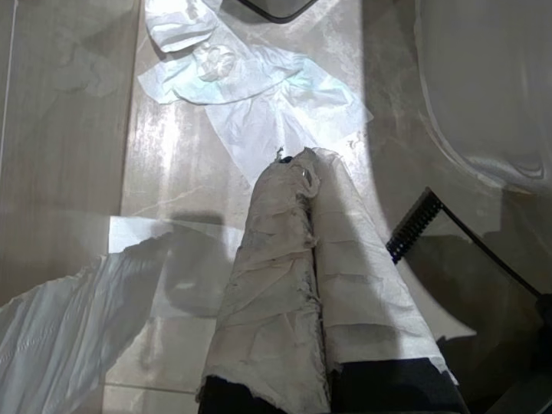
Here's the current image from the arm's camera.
Input: Length of the straight line joining point <402, 103> and point <74, 262> (centimetres)?
Output: roughly 40.2 cm
Input: In terms of depth, which comes first from the camera: point <103, 99> or point <149, 211>?
Output: point <103, 99>
Input: is point <74, 262> behind point <248, 180> depth-wise
Write 1 for yes and 0 for no.
Output: 0
Input: please estimate depth for point <281, 91>
(Unit: centimetres)
Output: roughly 57.9 cm
Input: depth of point <91, 117>
(Unit: centimetres)
Output: roughly 45.0 cm
Input: Can you tell how far point <402, 103> is from the camera (centimetres)?
Output: roughly 59.3 cm
